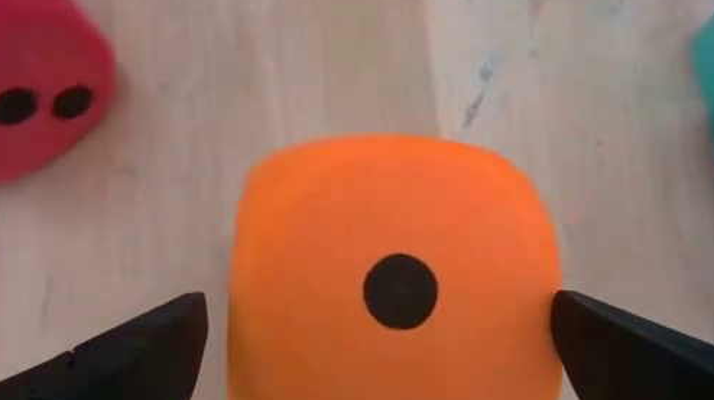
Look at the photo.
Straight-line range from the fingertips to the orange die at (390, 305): 0.010 meters.
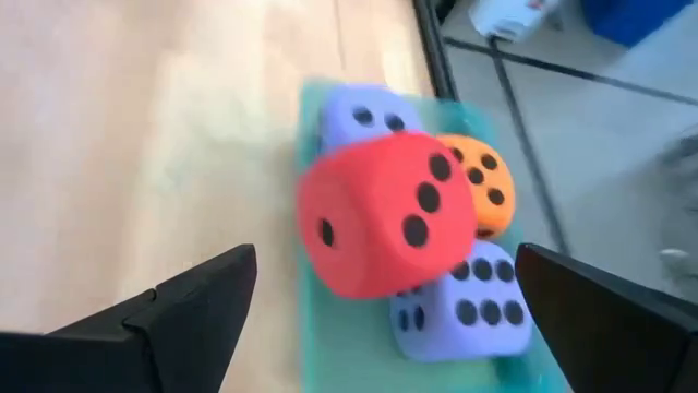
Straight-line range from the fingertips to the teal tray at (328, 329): 0.187 meters.
